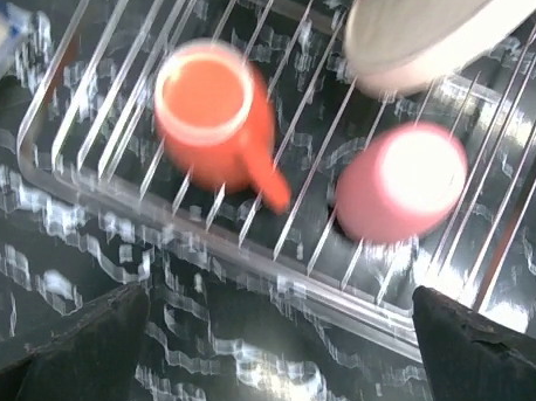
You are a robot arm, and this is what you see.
Prompt: How much further along its pointing direction must the tool tip go to reach the level of the white plate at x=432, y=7? Tell me briefly.
Response: 19.0 cm ahead.

Prompt: In this image, is the smooth round salmon-pink cup at x=400, y=187 less than 30 cm from the tips of the fingers?
Response: yes

Prompt: The white plate, relative to the gripper: left side or right side? Tell me briefly.
Response: It's right for the white plate.

Prompt: Forward gap along the gripper's axis between gripper tips and the orange-red cup at x=213, y=109? Tell me briefly.
Response: The orange-red cup at x=213, y=109 is 14.5 cm ahead.

Prompt: aligned with the orange-red cup at x=213, y=109 within 2.3 cm?
Response: no

